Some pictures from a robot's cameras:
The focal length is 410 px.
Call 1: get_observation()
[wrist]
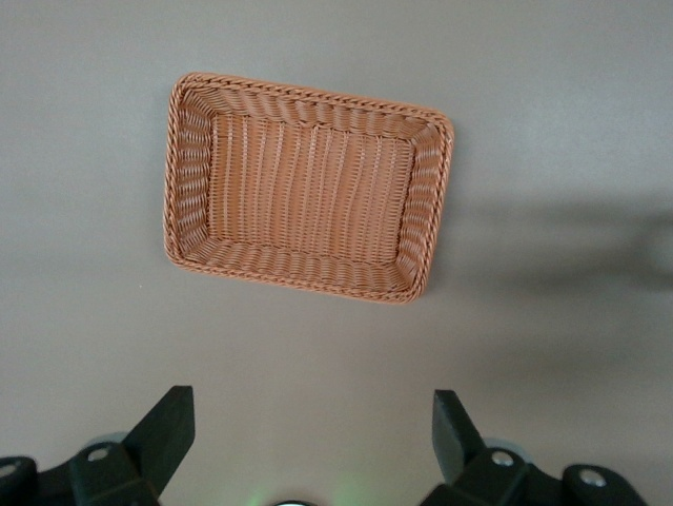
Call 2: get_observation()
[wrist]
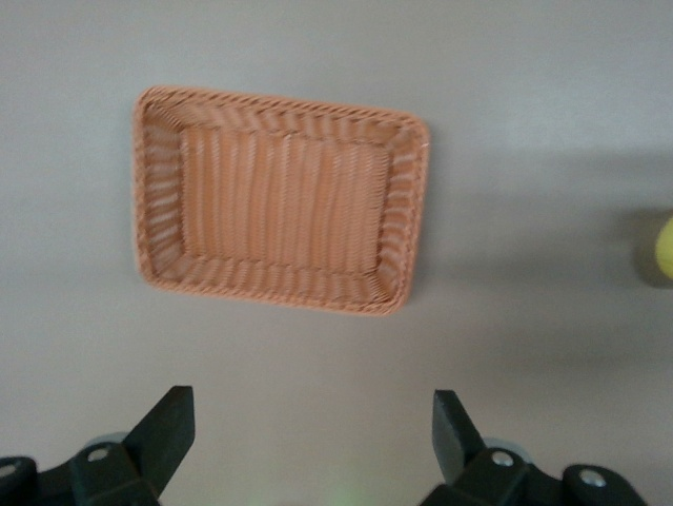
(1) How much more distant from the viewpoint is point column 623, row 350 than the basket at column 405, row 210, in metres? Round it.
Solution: ~0.09m
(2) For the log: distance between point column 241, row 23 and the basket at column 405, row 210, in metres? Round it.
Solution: ~0.30m
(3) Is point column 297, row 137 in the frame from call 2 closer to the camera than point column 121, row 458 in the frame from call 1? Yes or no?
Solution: No
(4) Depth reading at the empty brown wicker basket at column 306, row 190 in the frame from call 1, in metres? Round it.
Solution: ~0.56m
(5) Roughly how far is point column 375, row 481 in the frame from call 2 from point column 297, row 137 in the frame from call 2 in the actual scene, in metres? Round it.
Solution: ~0.53m
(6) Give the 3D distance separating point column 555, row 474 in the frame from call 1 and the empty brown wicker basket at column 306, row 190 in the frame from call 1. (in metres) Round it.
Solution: ~0.57m
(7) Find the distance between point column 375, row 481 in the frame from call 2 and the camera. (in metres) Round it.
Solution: ~0.64m
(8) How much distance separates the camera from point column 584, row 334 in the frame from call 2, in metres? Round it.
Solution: ~0.57m
